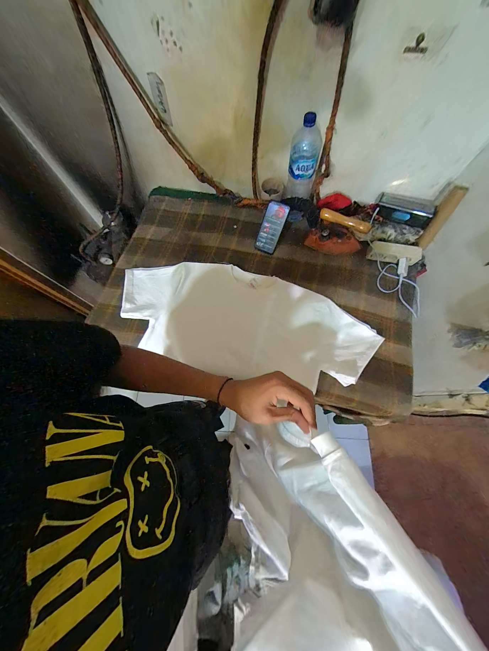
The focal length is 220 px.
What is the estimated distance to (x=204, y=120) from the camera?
2.264ft

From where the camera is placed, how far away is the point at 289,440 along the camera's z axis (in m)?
0.333

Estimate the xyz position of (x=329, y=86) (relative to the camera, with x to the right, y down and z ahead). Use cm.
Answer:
(21.1, -59.6, 53.7)

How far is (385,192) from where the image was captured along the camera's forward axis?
28.98 inches

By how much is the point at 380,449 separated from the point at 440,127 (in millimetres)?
1689

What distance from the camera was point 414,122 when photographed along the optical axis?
0.560 m

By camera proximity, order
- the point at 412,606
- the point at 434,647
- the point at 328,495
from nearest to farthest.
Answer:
the point at 434,647, the point at 412,606, the point at 328,495

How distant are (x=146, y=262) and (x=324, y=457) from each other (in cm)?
84.3

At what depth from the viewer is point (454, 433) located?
4.534 ft

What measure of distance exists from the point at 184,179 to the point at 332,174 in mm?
598

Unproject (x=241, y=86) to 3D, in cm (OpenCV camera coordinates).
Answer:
(-0.7, -58.3, 52.5)

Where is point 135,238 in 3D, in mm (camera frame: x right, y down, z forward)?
(-433, -344, 855)

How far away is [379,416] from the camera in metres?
0.659

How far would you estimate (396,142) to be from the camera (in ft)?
1.984

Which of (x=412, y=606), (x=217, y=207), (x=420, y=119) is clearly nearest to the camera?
(x=412, y=606)

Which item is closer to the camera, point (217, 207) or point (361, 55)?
point (361, 55)

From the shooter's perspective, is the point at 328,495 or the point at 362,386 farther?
the point at 362,386

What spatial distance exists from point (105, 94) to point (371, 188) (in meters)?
0.939

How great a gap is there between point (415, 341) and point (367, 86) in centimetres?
74.1

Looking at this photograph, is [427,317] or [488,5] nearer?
[488,5]

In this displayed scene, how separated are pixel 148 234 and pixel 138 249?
0.069 meters

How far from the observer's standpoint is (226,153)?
0.754 m

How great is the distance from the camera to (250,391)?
1.069 ft
